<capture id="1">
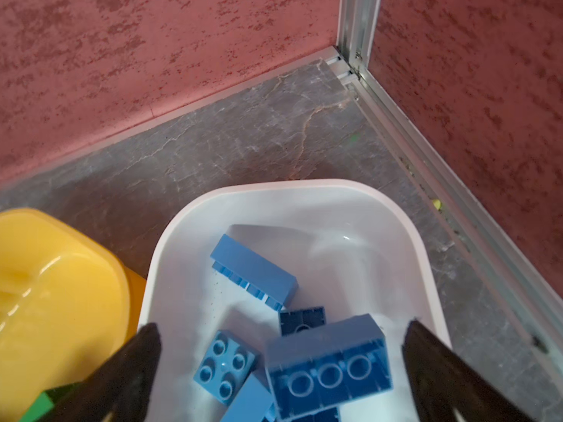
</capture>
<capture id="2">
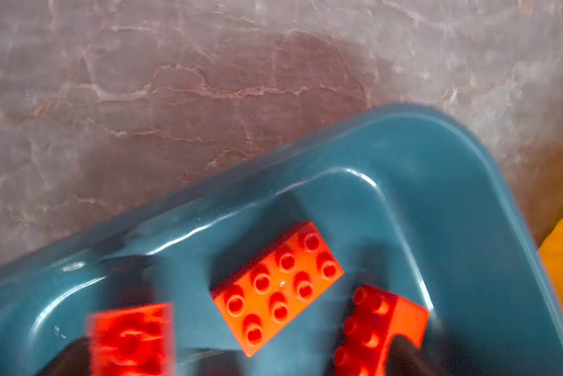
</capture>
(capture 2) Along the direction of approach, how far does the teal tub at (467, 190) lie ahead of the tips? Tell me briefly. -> About 6.6 cm, forward only.
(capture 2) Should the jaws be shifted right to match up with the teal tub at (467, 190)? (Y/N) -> Y.
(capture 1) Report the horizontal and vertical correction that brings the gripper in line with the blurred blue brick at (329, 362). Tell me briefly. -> Approximately 2.5 cm right and 3.6 cm down.
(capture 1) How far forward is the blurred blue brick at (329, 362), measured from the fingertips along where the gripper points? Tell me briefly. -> 1.4 cm ahead.
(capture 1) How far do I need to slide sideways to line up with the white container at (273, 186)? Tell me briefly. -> Close to 0.1 cm left.
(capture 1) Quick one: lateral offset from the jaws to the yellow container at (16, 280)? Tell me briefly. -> About 22.4 cm left.
